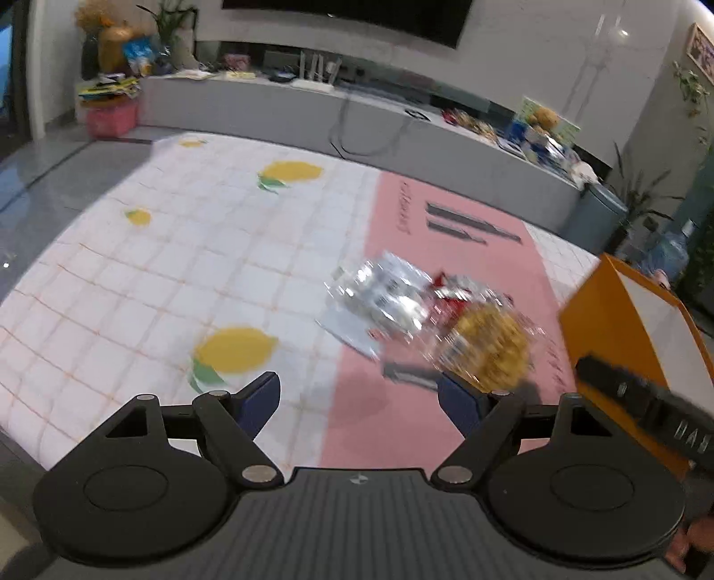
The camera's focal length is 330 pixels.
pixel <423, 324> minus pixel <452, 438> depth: 67 millimetres
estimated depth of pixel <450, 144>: 1364 millimetres
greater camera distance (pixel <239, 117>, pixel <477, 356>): Pixel <239, 117>
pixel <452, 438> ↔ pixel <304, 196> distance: 350 millimetres
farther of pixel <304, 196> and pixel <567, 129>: Pixel <567, 129>
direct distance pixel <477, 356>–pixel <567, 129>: 1783 millimetres
